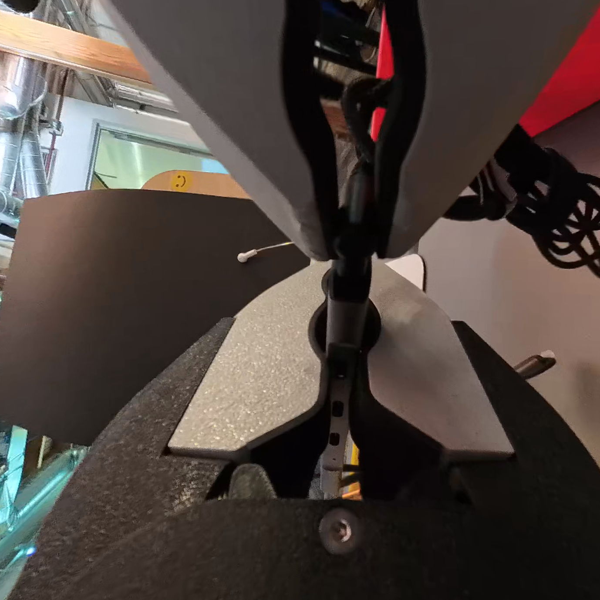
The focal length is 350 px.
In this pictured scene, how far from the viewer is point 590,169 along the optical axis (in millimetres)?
216

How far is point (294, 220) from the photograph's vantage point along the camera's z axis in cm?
6.0

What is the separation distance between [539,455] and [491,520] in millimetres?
19

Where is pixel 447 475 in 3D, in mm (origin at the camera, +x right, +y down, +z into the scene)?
(26, 30, 59)

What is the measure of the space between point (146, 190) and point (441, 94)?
1.468 feet

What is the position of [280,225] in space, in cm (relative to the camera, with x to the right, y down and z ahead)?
(-0.3, -1.5, 6.7)

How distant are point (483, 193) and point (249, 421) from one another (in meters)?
0.127

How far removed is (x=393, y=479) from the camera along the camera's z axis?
7.3cm

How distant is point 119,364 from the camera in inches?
16.72

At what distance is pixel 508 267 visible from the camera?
28.2 cm

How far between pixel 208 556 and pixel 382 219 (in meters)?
0.057

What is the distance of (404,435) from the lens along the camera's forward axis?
0.216 feet

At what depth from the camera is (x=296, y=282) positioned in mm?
111

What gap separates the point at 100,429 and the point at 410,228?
1.477 feet

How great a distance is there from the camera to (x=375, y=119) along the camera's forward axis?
0.351 m

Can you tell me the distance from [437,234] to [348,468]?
0.279 meters

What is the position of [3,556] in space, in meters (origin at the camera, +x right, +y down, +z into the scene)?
(-3.126, 2.724, 4.374)

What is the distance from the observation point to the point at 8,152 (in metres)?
3.003
